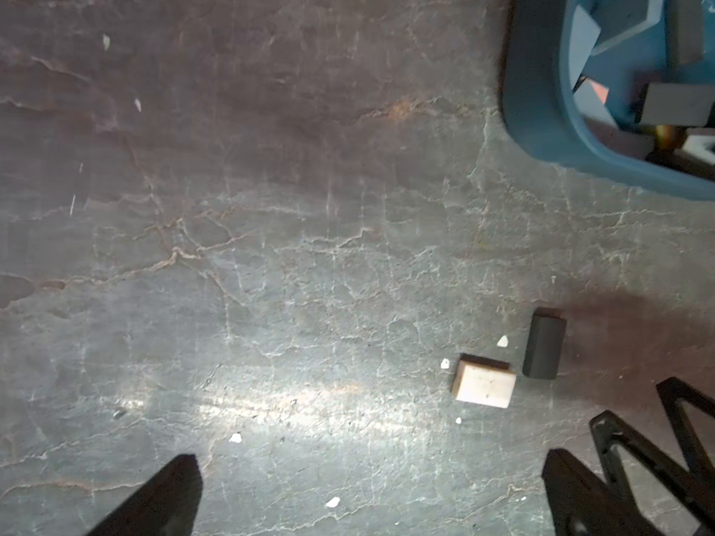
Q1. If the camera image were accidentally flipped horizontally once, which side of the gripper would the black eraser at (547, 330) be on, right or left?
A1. Left.

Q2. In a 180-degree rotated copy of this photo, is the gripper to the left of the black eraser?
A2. No.

